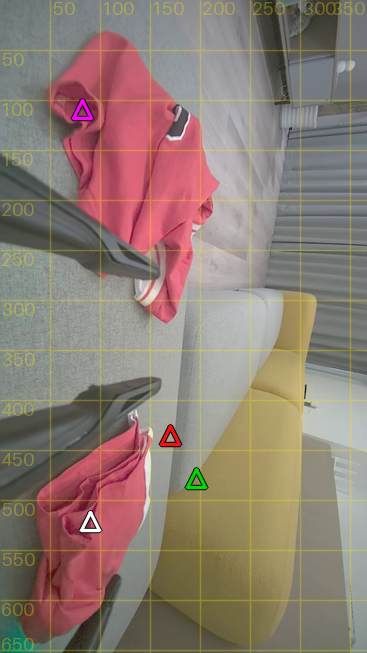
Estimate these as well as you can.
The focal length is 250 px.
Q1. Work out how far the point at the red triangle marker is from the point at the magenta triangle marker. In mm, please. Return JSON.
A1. {"answer_mm": 460}

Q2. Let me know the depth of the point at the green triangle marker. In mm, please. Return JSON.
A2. {"answer_mm": 837}

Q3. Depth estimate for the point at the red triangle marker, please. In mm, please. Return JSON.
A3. {"answer_mm": 458}

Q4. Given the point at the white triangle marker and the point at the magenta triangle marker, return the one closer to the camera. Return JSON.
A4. {"answer": "point at the magenta triangle marker"}

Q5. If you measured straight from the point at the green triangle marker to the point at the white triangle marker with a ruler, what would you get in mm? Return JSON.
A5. {"answer_mm": 747}

